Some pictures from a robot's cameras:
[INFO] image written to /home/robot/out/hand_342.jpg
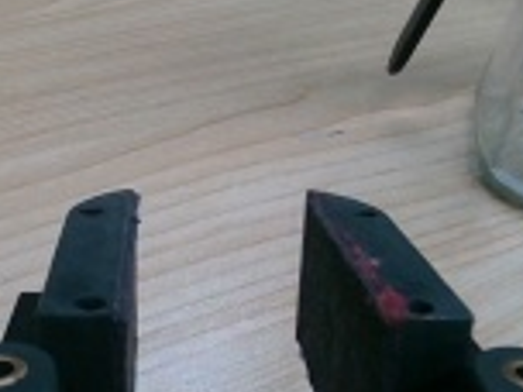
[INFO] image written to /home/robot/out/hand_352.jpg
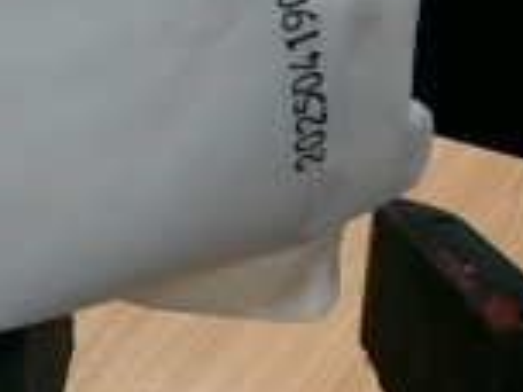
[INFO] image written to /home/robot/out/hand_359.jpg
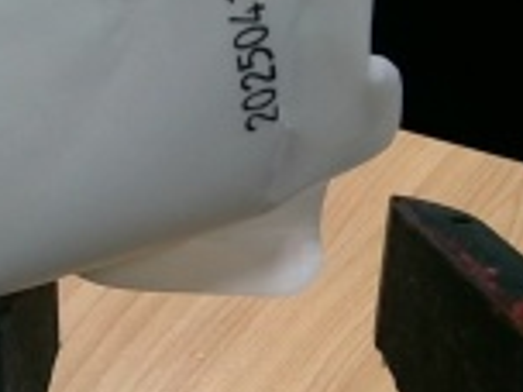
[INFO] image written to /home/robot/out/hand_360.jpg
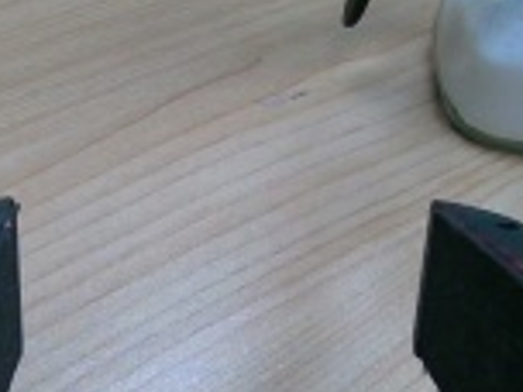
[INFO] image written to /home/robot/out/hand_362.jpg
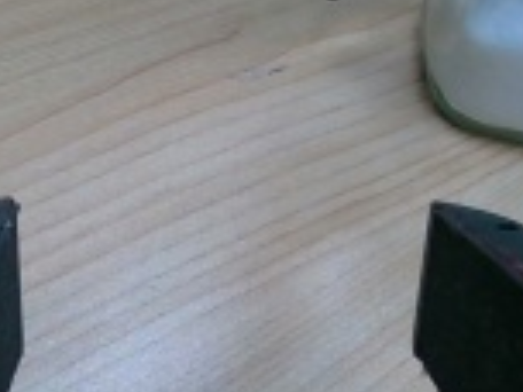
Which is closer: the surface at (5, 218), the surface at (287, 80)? The surface at (5, 218)
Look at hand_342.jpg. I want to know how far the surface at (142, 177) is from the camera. About 0.209 m
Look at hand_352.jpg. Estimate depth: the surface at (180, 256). About 0.064 m
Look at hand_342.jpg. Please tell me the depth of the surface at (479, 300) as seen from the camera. About 0.201 m
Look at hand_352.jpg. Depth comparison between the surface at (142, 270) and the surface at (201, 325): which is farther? The surface at (201, 325)
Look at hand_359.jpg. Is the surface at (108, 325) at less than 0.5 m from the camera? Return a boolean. True
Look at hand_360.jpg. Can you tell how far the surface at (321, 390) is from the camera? About 0.159 m
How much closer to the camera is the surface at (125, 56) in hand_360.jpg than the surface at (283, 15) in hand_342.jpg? 0.067 m
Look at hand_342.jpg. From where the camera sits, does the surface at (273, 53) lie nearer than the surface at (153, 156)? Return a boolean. False
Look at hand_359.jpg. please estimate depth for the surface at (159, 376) About 0.240 m
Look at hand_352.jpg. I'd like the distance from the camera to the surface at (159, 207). About 0.061 m
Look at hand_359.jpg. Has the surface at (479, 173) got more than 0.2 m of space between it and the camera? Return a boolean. True
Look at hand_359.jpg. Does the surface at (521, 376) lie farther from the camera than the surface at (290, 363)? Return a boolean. False
